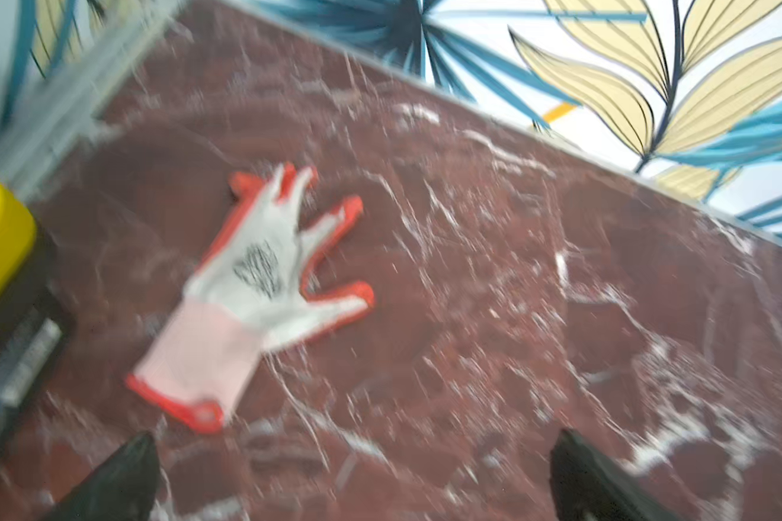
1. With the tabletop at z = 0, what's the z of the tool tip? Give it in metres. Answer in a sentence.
The tips are 0.209 m up.
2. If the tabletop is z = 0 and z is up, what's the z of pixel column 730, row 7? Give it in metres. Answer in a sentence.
Its height is 0.183 m.
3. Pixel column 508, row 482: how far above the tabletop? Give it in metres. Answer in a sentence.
Its height is 0.000 m.
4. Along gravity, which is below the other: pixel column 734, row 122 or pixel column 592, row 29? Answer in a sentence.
Pixel column 734, row 122 is lower.
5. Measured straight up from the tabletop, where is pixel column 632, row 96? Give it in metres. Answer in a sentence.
Its height is 0.076 m.
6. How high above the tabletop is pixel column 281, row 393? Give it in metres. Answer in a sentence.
Its height is 0.000 m.
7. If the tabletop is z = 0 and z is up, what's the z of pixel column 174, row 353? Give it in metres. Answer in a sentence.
Its height is 0.018 m.
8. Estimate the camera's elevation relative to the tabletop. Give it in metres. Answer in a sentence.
The camera is at 0.313 m.
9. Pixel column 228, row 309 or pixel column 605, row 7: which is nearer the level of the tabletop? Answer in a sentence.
Pixel column 228, row 309 is lower.
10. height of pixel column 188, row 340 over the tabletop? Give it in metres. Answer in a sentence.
Its height is 0.020 m.
